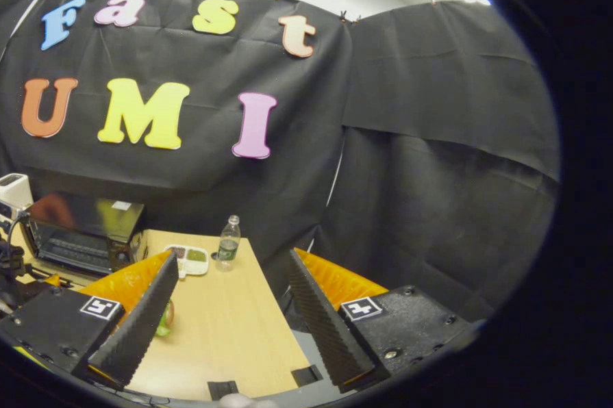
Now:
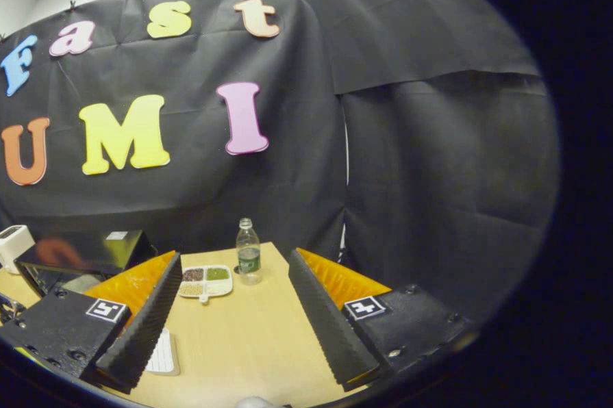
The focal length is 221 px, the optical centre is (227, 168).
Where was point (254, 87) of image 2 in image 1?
[272, 101]
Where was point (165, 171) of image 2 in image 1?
[173, 155]
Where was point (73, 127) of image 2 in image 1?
[99, 94]
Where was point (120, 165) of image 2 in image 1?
[134, 139]
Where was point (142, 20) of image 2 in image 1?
[190, 9]
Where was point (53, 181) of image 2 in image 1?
[66, 139]
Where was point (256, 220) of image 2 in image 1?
[241, 217]
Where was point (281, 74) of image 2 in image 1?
[300, 94]
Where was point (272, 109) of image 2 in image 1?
[282, 124]
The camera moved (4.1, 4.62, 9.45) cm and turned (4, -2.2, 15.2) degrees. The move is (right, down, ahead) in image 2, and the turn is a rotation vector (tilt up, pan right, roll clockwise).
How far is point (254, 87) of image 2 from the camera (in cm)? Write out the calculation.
Same point in image 1: (272, 101)
Lens distortion: too large to triangulate
Depth ≈ 76.0 cm
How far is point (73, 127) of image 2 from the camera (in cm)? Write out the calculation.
Same point in image 1: (99, 94)
Lens distortion: too large to triangulate
Depth ≈ 68.7 cm
